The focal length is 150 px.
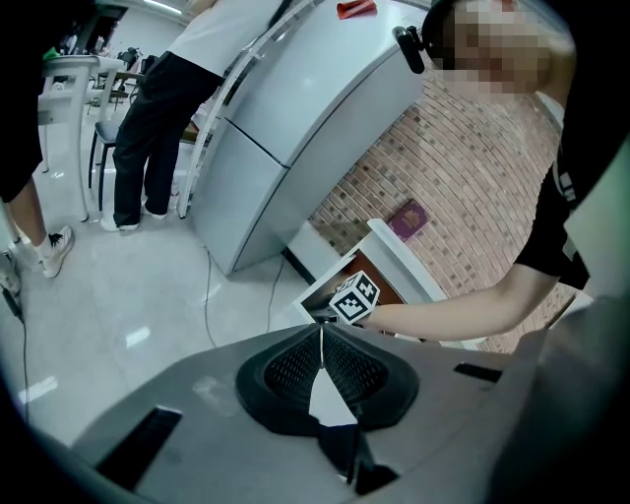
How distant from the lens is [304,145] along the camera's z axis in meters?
0.426

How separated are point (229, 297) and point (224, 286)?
6.9cm

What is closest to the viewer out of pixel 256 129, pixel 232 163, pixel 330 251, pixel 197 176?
pixel 256 129

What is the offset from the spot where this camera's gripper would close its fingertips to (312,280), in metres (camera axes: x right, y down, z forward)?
(-0.055, 0.176, 1.078)

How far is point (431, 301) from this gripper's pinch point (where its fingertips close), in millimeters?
407

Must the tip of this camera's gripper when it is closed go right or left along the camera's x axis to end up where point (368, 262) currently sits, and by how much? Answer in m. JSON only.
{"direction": "right", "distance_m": 0.159}

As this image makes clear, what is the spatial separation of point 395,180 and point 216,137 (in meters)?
1.022

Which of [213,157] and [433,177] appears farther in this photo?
[433,177]

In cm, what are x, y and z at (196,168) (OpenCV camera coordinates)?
(-68.1, -46.4, 63.5)

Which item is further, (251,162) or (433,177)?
(433,177)

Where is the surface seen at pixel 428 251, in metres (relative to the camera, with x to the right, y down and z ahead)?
(0.699, -0.001, 0.826)

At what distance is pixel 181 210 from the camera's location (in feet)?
2.450

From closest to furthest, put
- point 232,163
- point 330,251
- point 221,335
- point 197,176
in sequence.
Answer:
point 232,163
point 221,335
point 197,176
point 330,251

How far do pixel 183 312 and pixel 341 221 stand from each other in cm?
104.6

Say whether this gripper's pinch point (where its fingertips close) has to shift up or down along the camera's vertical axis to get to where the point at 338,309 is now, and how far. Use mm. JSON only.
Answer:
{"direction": "down", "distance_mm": 65}

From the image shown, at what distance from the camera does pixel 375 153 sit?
81.9 cm

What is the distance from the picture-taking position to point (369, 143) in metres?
0.725

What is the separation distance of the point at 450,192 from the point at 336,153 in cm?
72.0

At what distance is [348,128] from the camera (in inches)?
19.67

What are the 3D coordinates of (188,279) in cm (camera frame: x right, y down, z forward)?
(-66.3, 14.0, 61.7)

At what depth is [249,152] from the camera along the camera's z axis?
476 millimetres

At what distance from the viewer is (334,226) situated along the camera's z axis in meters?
1.062

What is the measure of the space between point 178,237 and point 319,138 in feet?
3.020

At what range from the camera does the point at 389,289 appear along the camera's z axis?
470mm

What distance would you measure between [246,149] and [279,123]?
0.545 ft

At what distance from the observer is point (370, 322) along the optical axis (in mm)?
305

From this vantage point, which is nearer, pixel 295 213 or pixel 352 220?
pixel 295 213
